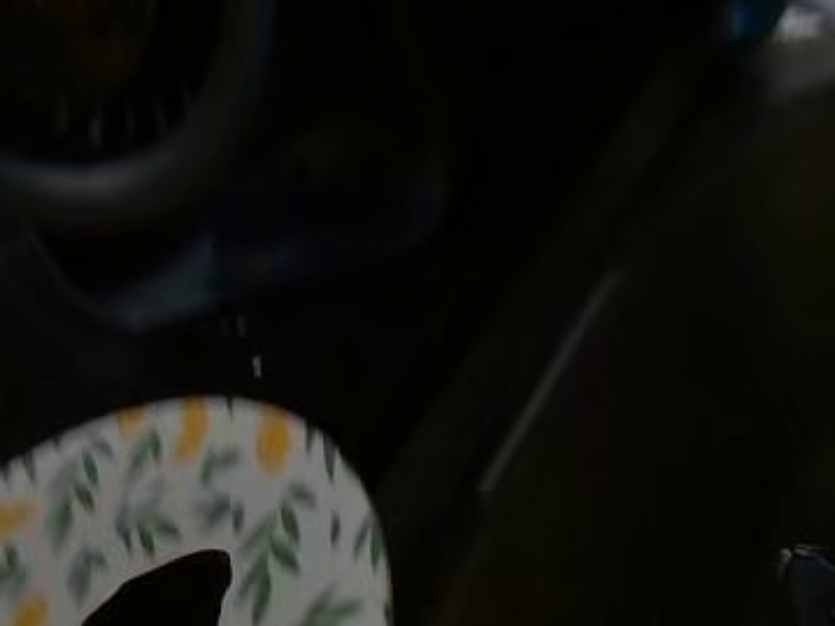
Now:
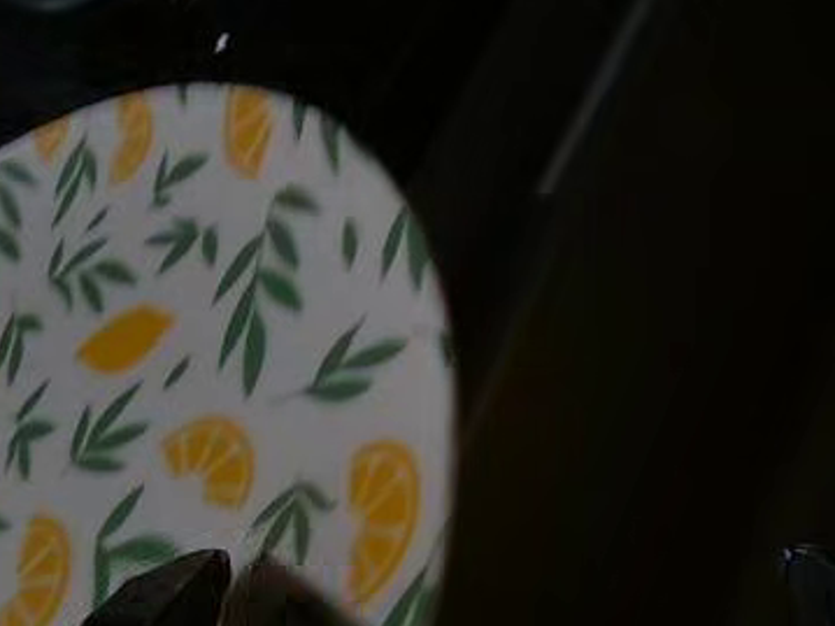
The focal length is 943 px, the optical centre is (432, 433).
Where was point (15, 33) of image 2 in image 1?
[103, 331]
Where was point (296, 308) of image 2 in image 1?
[294, 570]
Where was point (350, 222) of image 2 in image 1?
[335, 514]
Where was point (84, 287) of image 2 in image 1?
[141, 537]
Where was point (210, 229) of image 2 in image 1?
[239, 505]
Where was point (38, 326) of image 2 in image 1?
[103, 562]
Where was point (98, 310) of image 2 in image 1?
[150, 555]
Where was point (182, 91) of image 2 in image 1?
[229, 402]
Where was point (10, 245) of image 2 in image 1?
[87, 498]
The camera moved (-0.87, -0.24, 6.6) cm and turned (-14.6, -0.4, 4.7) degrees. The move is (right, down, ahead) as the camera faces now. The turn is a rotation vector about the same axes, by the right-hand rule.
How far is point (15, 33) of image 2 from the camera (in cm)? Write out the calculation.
Same point in image 1: (103, 331)
Lens distortion: small
Corrected for the turn = (103, 331) rotated by (14.6, 0.4, -4.7) degrees = (73, 106)
Disparity in y = 106 - 33 = 73 px
Pixels from centre = 106 - 433 = -327 px
Depth = (focal length * move down - pixels from centre * move ahead) / disparity = (943 * (-0.24) - (-327) * 6.6) / 73 = (-226.32 - (-2158.2)) / 73 = 1931.88 / 73 = 26.5 cm
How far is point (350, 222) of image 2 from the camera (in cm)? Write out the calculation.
Same point in image 1: (335, 514)
Lens distortion: small
Corrected for the turn = (335, 514) rotated by (14.6, 0.4, -4.7) degrees = (338, 280)
Disparity in y = 280 - 222 = 58 px
Pixels from centre = 280 - 433 = -153 px
Depth = (focal length * move down - pixels from centre * move ahead) / disparity = (943 * (-0.24) - (-153) * 6.6) / 58 = (-226.32 - (-1009.8)) / 58 = 783.48 / 58 = 13.5 cm
